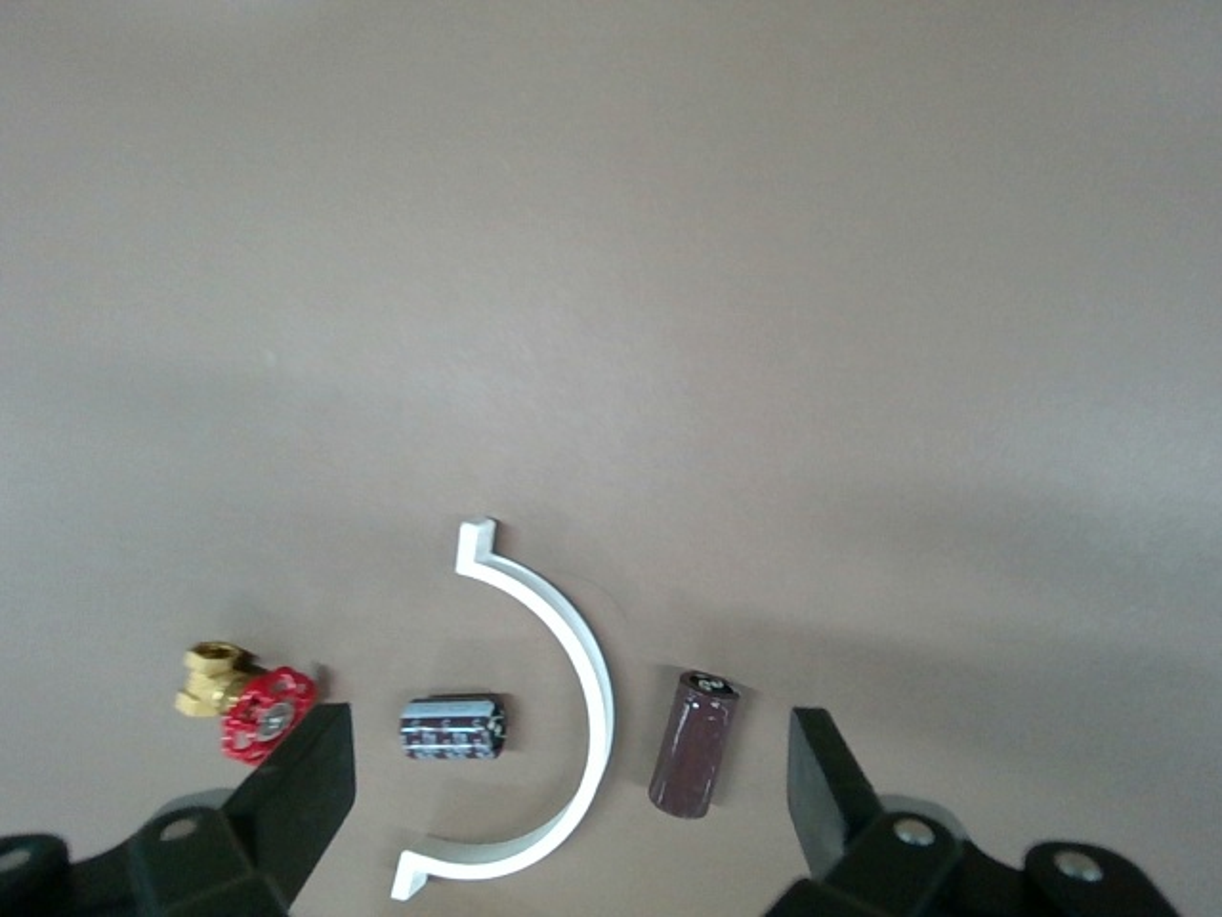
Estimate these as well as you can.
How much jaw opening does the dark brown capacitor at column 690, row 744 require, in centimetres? 2.9 cm
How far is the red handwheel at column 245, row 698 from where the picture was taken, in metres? 0.365 m
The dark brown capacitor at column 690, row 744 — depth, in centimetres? 34.4 cm
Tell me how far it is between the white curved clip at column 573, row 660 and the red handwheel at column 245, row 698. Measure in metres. 0.166 m
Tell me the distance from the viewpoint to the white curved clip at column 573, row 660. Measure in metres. 0.350 m
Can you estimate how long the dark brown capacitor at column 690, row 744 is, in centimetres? 6.7 cm
